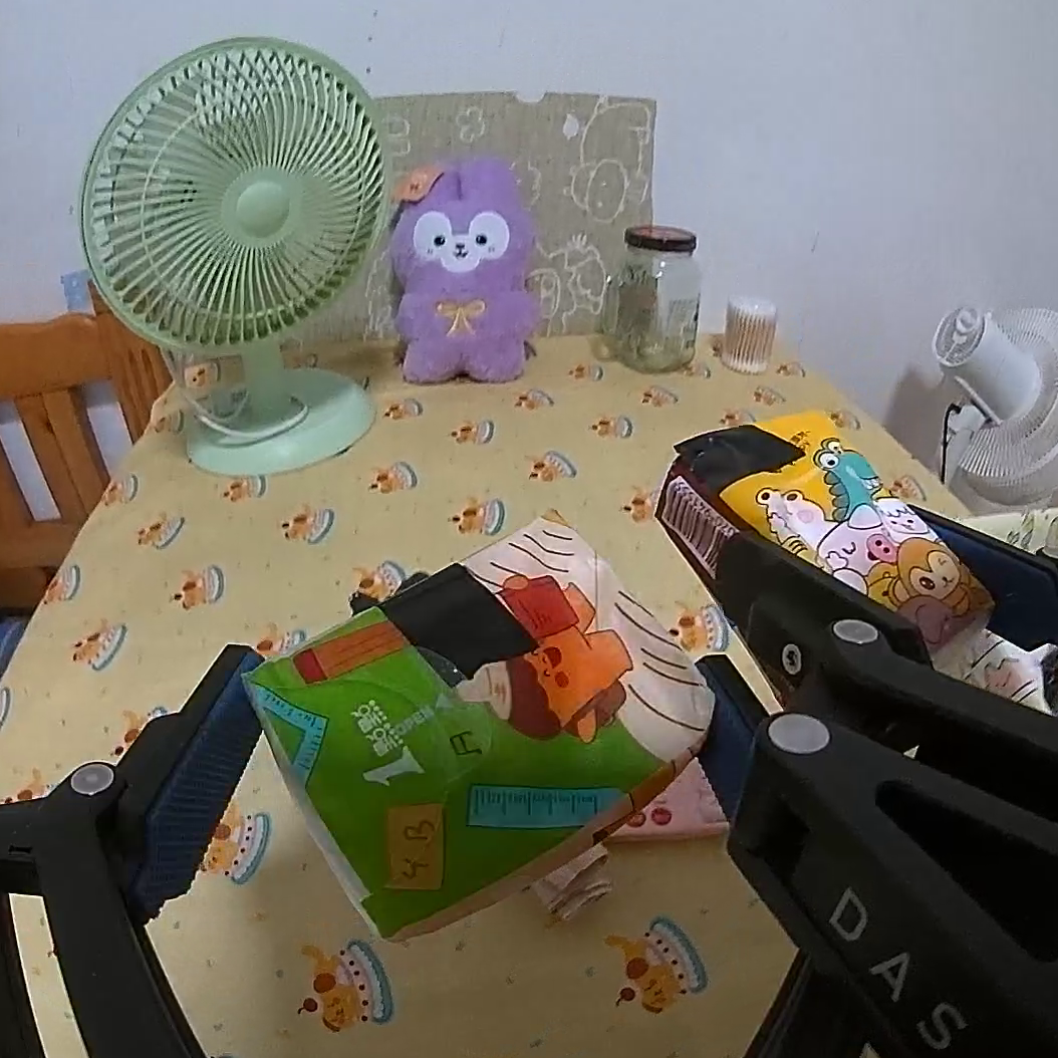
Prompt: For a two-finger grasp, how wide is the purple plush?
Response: roughly 0.125 m

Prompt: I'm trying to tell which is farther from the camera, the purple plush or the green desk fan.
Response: The purple plush is the more distant one.

